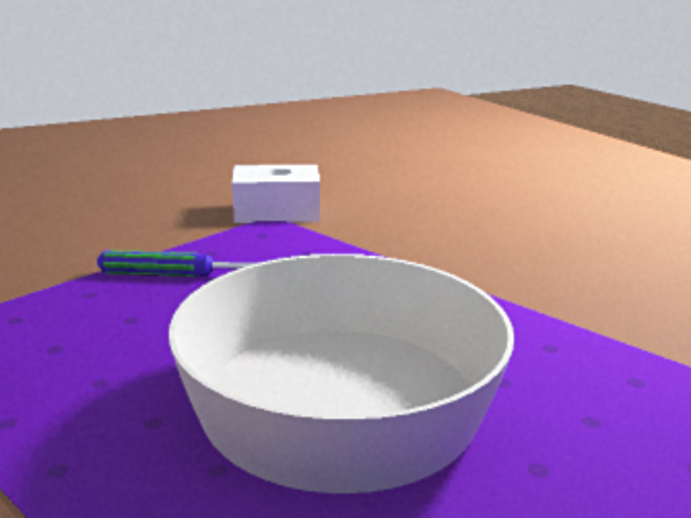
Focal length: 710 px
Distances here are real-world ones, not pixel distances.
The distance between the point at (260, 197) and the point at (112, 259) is 12.6 cm.
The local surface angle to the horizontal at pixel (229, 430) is 76°.
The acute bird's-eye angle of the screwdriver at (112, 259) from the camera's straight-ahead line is 87°.
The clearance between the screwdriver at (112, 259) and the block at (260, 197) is 8.8 cm.
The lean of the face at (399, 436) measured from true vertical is 11°.
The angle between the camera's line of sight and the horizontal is 23°.
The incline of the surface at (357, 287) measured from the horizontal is 77°.
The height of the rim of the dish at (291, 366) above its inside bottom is 3.8 cm.
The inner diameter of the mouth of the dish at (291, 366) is 13.6 cm.
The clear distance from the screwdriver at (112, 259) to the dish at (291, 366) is 5.8 cm.
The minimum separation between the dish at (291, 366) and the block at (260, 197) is 16.1 cm.
